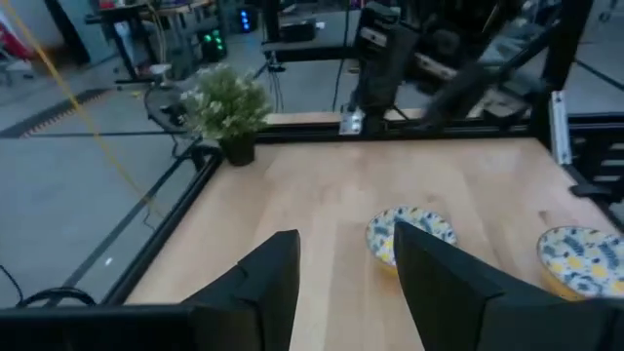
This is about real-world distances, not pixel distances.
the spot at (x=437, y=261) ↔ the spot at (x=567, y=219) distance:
57 cm
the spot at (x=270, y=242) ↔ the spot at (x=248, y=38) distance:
579 cm
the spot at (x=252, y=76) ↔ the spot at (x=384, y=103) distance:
31 cm
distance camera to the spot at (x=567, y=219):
50 cm
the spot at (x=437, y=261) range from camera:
7 cm
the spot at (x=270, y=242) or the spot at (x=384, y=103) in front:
The spot at (x=270, y=242)
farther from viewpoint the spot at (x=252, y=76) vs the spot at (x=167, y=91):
The spot at (x=167, y=91)
